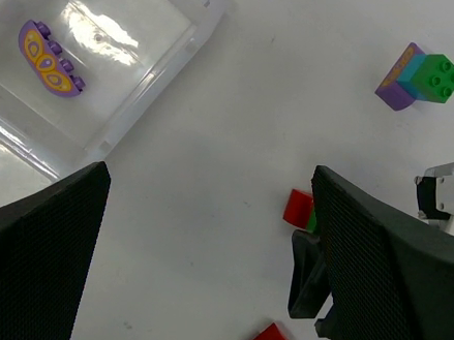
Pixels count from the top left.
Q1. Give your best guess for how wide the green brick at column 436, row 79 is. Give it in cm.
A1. 3.4

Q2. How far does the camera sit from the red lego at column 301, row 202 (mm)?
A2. 389

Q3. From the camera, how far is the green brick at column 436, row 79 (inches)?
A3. 13.8

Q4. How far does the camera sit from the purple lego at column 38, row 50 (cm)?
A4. 29.4

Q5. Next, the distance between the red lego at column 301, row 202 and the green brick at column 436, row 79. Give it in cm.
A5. 16.4

